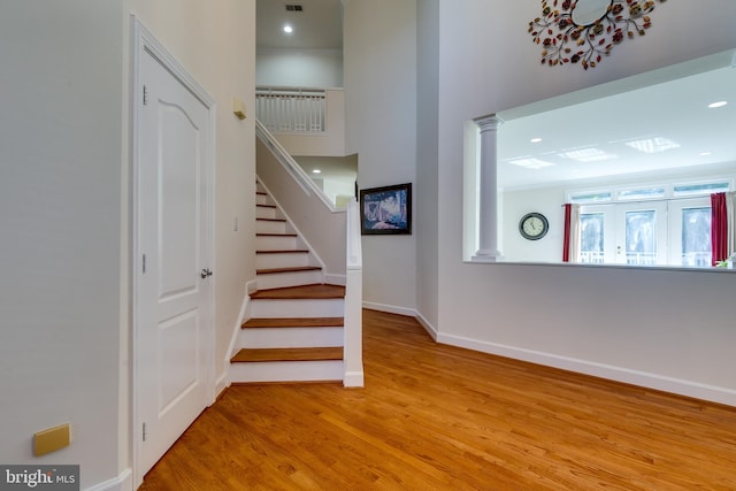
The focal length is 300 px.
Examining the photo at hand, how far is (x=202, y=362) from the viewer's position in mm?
2020

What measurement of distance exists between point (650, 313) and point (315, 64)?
7.63 meters

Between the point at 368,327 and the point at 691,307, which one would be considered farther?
the point at 368,327

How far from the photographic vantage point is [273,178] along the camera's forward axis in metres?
4.27

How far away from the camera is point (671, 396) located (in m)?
2.30

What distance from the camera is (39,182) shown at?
1088mm

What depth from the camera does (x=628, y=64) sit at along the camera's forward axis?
2459 millimetres

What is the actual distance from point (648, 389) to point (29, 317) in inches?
147

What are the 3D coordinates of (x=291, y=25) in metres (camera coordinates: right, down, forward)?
(-1.62, -4.65, 6.46)

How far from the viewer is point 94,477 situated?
4.09 ft

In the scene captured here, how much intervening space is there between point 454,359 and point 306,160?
4454 mm

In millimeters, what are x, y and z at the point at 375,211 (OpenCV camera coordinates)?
(120, -553, 4891)

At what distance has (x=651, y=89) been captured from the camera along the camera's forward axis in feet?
9.99

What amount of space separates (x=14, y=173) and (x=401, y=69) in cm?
462

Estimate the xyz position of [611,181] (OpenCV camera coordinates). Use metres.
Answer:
(5.48, -1.45, 6.87)

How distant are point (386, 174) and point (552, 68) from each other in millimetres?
2480

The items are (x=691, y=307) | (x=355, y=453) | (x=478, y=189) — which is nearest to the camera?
(x=355, y=453)

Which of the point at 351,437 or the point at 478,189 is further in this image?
the point at 478,189

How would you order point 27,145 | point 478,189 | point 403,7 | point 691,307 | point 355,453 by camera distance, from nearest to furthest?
point 27,145, point 355,453, point 691,307, point 478,189, point 403,7

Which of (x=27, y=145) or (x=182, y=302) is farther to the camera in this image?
(x=182, y=302)

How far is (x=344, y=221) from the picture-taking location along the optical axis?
3584 mm

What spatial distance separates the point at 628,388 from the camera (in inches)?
95.2

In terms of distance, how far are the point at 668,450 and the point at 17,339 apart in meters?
3.03
